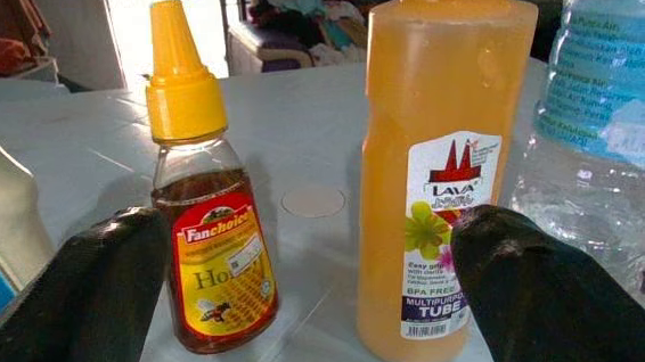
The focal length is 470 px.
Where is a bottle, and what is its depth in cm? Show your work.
Position in the image: (223, 288)
Endpoints: (154, 182), (241, 167)
Span in the image = √((241 - 154)² + (182 - 167)²) = 88 px
True span ≈ 4.0 cm
Depth = focal length · true span / span in the image = 470 · 4.0 / 88 = 21.4 cm
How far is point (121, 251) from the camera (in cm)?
7.6
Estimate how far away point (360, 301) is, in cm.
23.1
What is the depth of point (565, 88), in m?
0.195
